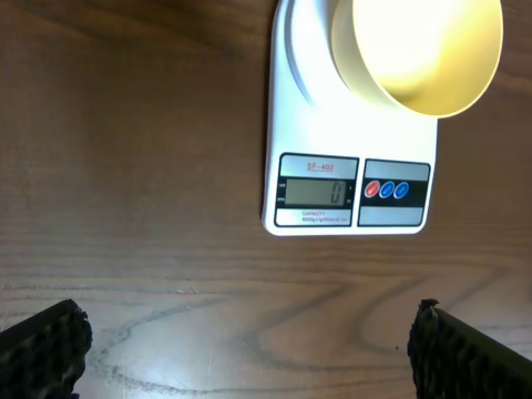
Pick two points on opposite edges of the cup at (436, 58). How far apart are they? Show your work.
True span ≈ 11.3 cm
Endpoints: (334, 58), (499, 58)
Span in pixels = 499 - 334 = 165 px
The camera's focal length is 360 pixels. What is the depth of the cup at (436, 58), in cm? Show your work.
Depth = focal length × true span / span in pixels = 360 × 11.3 / 165 = 24.7 cm
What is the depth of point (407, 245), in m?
0.330
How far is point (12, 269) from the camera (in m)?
0.225
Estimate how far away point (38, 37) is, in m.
0.224
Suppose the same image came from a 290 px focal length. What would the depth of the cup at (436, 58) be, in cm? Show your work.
Depth = focal length × true span / span in pixels = 290 × 11.3 / 165 = 19.9 cm
